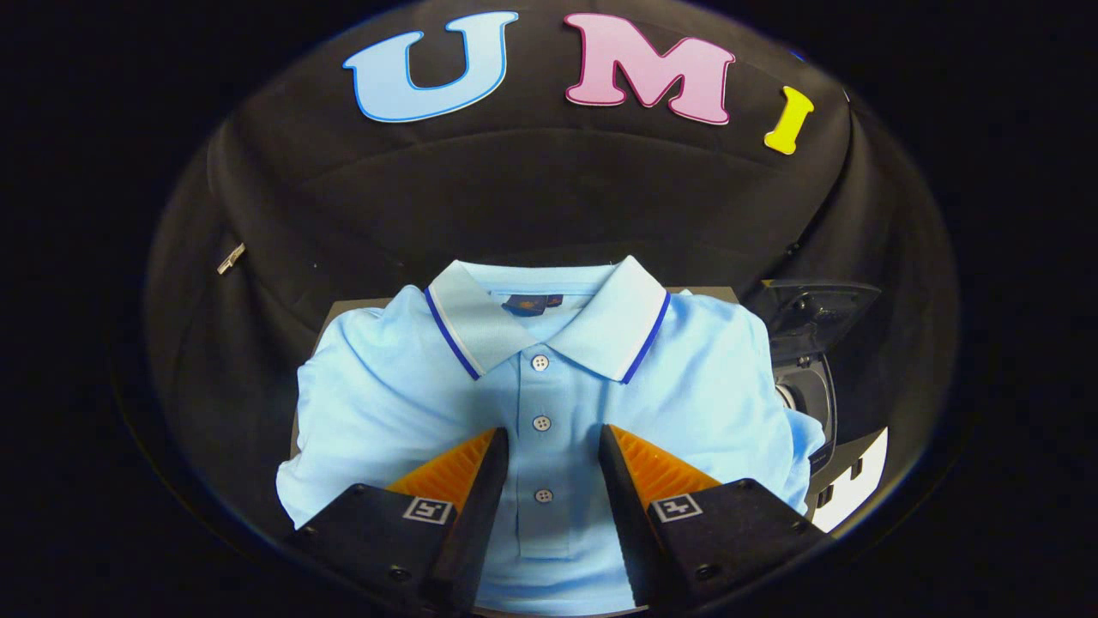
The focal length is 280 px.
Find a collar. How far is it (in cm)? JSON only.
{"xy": [604, 340], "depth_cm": 16.2}
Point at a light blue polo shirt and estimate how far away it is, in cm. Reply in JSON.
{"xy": [432, 370], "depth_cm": 15.8}
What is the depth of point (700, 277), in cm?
85.1
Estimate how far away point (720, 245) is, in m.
0.726
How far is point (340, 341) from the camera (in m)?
0.162
